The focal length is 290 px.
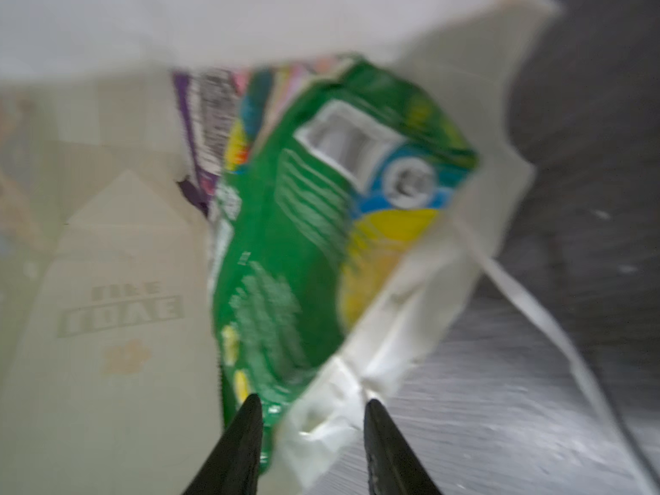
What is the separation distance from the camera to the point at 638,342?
79 mm

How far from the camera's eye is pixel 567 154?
0.268ft

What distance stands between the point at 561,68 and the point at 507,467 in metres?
0.126

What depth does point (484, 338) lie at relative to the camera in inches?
4.28

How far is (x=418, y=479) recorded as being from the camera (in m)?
0.061

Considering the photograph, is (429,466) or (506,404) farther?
(429,466)

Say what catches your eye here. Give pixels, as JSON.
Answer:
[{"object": "green glossy packet", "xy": [297, 255]}]

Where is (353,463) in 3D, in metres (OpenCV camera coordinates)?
(0.015, 0.133, 0.190)

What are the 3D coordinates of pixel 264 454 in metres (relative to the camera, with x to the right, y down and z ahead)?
(-0.029, 0.086, 0.125)

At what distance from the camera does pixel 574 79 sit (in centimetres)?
7.7

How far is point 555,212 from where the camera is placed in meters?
0.086

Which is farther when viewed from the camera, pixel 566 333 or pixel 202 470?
pixel 566 333

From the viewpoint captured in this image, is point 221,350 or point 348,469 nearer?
point 221,350

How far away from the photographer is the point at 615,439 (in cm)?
8.7

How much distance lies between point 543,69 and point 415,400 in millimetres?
129

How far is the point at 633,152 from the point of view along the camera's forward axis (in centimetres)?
7.3

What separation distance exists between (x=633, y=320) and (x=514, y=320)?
0.090ft

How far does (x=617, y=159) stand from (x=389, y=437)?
0.086 meters
